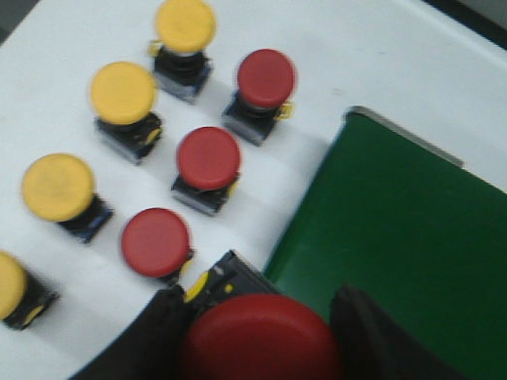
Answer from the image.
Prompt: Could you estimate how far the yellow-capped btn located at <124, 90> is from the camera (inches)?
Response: 10.9 in

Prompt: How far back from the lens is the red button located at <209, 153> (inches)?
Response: 10.9 in

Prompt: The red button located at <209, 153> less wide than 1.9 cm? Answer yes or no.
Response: no

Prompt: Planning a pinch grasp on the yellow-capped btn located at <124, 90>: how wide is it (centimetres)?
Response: 3.1 cm

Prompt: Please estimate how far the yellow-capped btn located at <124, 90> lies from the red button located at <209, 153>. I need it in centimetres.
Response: 6.1 cm

